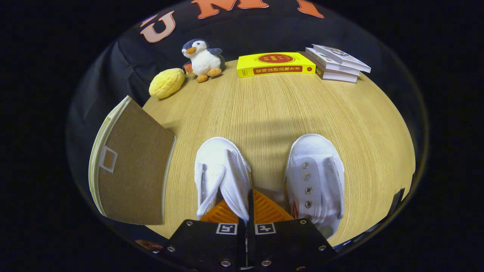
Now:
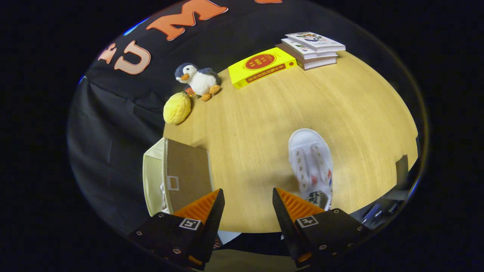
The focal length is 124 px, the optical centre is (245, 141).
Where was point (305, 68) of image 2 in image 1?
[323, 77]
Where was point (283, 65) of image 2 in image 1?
[300, 67]
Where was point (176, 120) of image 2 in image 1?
[160, 93]
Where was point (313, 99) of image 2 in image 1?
[327, 107]
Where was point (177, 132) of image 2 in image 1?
[155, 107]
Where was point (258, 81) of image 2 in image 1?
[266, 75]
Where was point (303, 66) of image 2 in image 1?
[322, 75]
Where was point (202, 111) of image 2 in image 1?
[191, 91]
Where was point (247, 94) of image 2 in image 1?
[249, 84]
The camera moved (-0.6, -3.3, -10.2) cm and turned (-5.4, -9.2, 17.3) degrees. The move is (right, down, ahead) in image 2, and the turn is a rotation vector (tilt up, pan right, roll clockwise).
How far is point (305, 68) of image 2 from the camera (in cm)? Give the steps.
Same point in image 1: (323, 77)
Lens distortion: too large to triangulate
Estimated depth ~ 31.3 cm
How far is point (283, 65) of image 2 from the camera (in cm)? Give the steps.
Same point in image 1: (300, 67)
Lens distortion: too large to triangulate
Estimated depth ~ 34.7 cm
